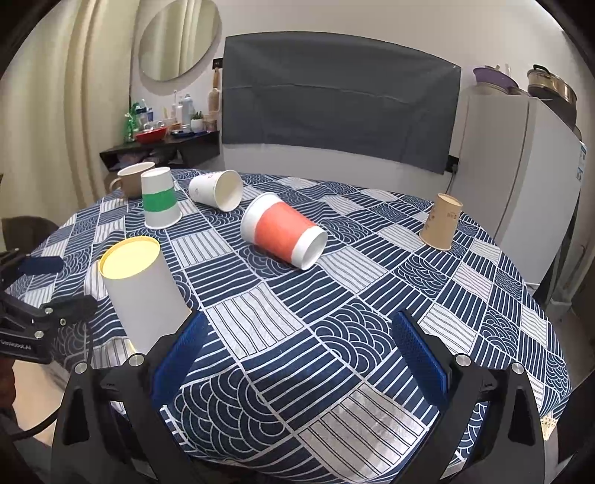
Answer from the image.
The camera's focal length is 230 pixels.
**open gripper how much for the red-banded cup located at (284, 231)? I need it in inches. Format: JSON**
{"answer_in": 2.5}

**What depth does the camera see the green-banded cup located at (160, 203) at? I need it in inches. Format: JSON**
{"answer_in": 12.5}

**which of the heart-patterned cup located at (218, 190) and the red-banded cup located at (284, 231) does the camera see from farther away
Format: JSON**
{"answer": "heart-patterned cup"}

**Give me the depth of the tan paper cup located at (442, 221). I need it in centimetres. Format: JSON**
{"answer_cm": 33.3}

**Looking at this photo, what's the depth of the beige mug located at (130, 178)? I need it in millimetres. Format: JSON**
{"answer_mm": 389}

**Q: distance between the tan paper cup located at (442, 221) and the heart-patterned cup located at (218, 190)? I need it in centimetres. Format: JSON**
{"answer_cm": 38.8}

